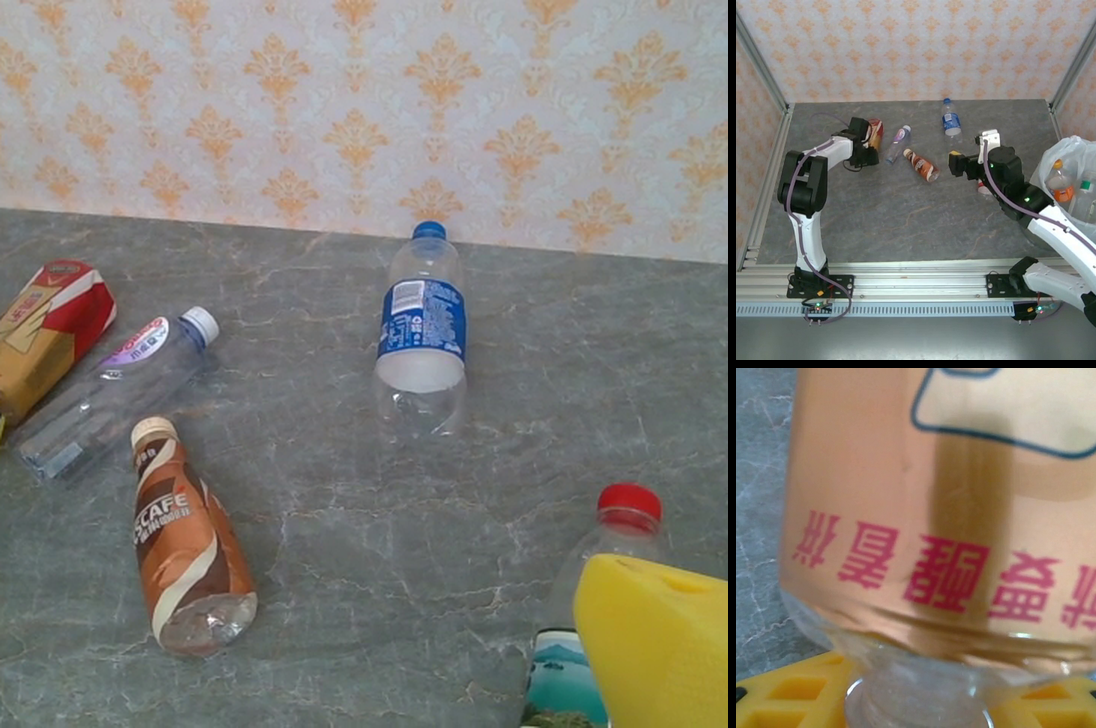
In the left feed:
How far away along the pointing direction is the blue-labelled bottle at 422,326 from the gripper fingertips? About 32.9 cm.
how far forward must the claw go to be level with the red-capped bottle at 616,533 About 18.9 cm.
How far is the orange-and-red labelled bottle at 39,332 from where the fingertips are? About 42.3 cm.
